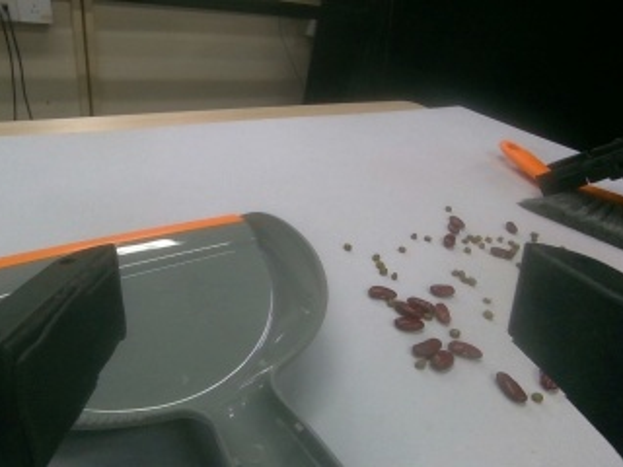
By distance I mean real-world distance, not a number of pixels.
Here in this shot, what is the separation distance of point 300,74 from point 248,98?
0.249m

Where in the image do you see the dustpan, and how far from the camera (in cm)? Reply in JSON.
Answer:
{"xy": [183, 312], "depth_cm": 20.5}

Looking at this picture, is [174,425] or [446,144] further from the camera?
[446,144]

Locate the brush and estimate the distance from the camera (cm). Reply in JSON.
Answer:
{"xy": [610, 220], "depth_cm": 37.8}

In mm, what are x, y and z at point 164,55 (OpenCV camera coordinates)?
(-509, -617, 1412)

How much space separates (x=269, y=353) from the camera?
0.643 feet

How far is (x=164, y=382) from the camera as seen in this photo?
17.0 centimetres

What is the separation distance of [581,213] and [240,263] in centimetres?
30.9

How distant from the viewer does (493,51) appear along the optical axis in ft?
3.470

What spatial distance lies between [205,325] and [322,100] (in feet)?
5.144

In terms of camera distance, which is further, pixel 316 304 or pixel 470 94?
pixel 470 94

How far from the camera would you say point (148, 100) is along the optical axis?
1.456m

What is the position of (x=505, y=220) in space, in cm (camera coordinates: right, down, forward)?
(16.2, -1.1, 37.1)

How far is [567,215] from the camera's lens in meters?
0.380

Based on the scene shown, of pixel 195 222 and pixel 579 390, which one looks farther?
pixel 195 222

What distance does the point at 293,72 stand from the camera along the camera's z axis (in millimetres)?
1724

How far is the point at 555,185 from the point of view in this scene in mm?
429

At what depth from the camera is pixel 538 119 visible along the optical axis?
3.109 ft

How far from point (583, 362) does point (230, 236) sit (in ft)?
0.693
